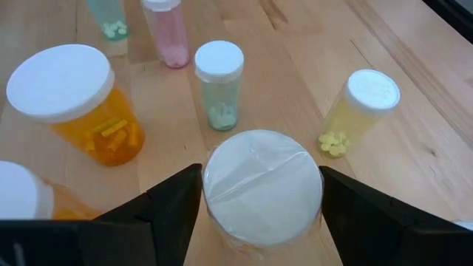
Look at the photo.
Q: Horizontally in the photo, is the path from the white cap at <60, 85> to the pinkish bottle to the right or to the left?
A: Right.
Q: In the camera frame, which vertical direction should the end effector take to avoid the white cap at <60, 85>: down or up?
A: Down.
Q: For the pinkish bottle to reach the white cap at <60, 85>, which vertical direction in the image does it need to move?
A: Down.
